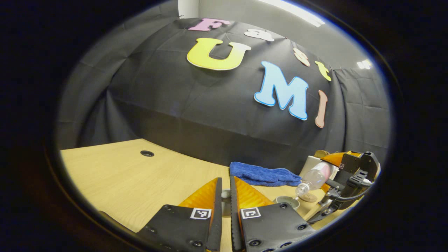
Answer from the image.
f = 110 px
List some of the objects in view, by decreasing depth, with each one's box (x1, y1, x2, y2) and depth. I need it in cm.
- blue letter M: [254, 61, 308, 120], 54.7 cm
- yellow letter U: [187, 38, 251, 70], 47.8 cm
- blue towel: [230, 162, 302, 187], 39.2 cm

